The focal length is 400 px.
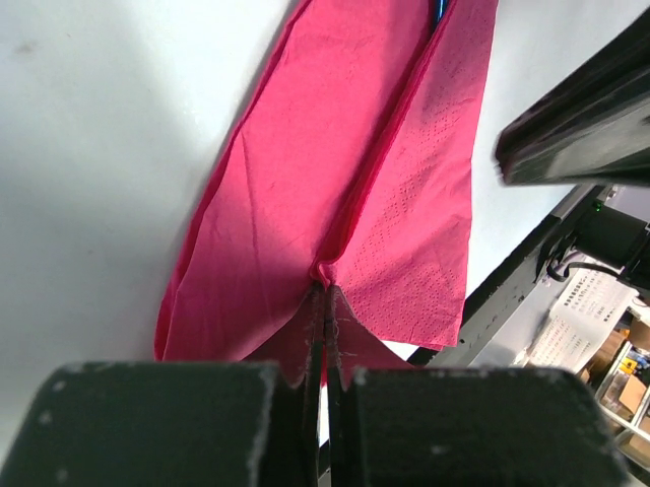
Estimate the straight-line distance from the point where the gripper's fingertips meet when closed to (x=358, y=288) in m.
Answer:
0.017

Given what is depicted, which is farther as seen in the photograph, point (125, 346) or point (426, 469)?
point (125, 346)

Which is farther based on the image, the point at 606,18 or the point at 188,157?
the point at 606,18

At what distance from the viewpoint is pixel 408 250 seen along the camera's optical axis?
17.0 cm

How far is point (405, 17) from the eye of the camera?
11.1 cm

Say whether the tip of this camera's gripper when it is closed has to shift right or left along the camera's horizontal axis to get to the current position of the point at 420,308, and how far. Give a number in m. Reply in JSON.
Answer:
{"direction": "right", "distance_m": 0.044}

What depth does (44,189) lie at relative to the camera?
0.072 m

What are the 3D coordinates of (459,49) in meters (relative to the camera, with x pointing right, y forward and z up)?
(0.043, 0.131, 0.066)

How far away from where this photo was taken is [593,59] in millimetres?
103

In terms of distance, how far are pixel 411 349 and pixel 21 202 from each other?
25.5 cm

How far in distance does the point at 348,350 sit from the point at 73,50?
0.247 feet

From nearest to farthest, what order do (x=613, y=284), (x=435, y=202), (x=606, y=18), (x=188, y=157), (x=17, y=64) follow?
(x=17, y=64) < (x=188, y=157) < (x=435, y=202) < (x=606, y=18) < (x=613, y=284)

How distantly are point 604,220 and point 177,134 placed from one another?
51.8cm

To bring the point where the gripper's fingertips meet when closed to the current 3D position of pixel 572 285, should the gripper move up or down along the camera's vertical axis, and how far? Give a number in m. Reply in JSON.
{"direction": "down", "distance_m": 0.066}

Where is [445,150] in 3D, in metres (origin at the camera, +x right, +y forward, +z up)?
(0.045, 0.153, 0.037)

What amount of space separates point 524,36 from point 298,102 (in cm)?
13.1

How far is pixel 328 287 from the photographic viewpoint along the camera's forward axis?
0.141 m

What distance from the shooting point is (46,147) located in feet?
0.227

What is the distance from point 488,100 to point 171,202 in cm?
14.8

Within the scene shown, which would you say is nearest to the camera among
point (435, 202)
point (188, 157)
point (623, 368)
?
point (188, 157)

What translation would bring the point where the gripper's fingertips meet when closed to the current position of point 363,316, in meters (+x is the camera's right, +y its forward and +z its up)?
(0.016, 0.016, -0.011)

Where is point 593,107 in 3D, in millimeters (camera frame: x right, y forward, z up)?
(68, 101, 36)

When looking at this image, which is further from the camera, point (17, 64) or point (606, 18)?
point (606, 18)

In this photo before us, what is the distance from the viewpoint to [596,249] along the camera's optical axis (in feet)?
1.517

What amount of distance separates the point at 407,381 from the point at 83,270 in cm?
7.9

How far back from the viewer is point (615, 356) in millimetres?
3774

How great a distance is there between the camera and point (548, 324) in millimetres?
878
